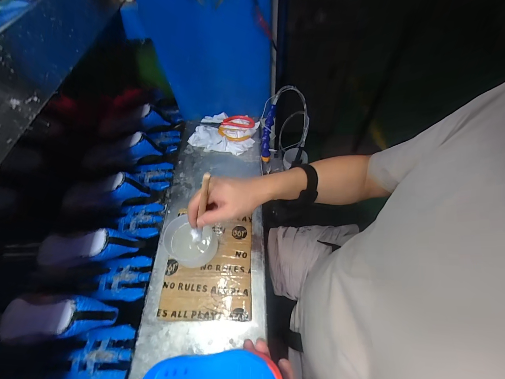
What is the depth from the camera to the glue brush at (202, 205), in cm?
36.7
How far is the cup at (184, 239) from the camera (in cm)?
46.3
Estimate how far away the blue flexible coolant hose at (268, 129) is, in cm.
59.4
